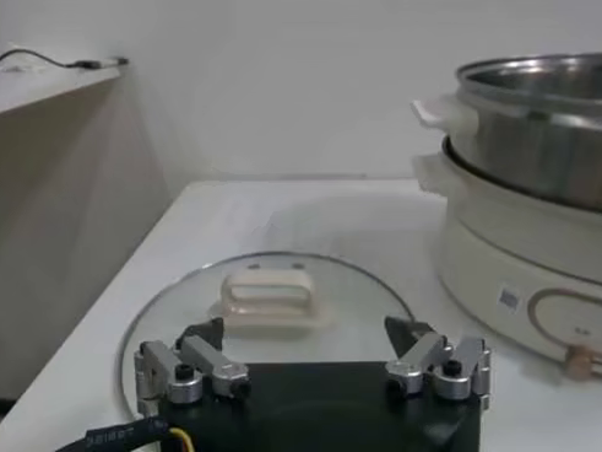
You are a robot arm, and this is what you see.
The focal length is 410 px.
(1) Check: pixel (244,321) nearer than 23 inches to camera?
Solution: Yes
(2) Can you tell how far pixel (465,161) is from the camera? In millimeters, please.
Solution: 368 millimeters, roughly.
